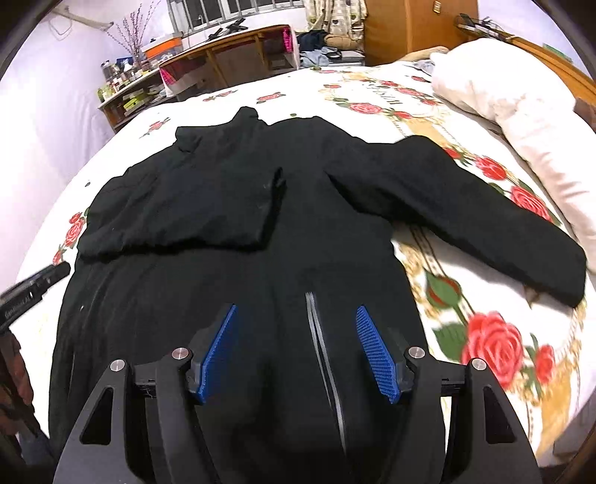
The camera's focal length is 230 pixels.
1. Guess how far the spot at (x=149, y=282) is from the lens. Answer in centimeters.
22.4 cm
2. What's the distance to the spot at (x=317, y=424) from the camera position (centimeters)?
13.3 cm
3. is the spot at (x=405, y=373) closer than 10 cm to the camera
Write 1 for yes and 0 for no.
1
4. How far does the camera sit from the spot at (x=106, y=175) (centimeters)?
52.1 cm
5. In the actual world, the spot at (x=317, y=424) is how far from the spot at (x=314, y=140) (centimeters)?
35.5 cm
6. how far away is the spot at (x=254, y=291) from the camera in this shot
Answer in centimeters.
20.2 cm
